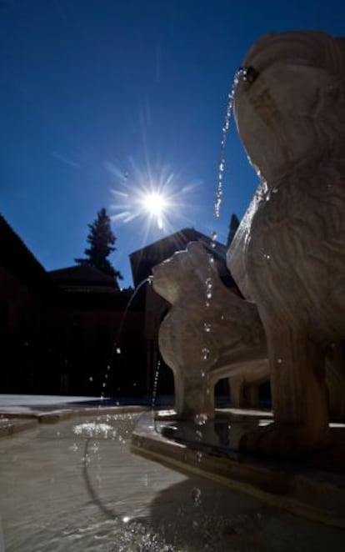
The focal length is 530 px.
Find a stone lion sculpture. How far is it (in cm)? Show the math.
Position in the image: (206, 330)
Edges: (187, 245), (212, 414)
Apparent span = sqrt((212 - 187)^2 + (414 - 245)^2) = 171 px
Physical span: about 80.0 cm
Depth = focal length * physical span / apparent span = 530 * 80.0 / 171 = 248.0 cm
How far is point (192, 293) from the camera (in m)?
2.61
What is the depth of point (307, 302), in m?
1.59
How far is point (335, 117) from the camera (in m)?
1.64
